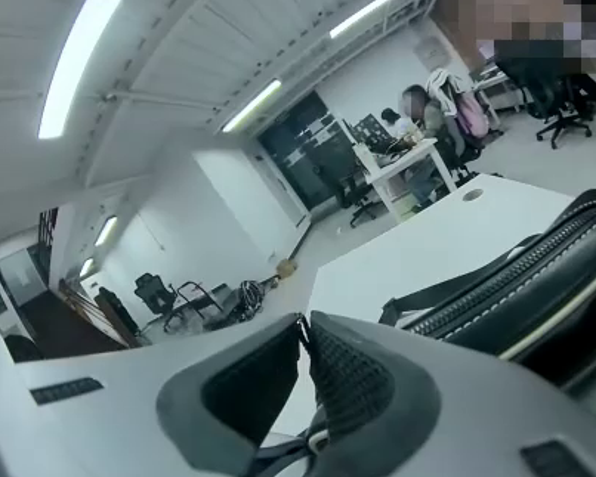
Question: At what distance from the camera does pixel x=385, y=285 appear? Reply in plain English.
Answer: From the lens, pixel x=385, y=285 is about 0.46 m away.

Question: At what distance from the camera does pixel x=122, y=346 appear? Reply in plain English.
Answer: From the lens, pixel x=122, y=346 is about 3.59 m away.

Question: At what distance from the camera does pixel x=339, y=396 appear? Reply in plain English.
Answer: From the lens, pixel x=339, y=396 is about 0.10 m away.

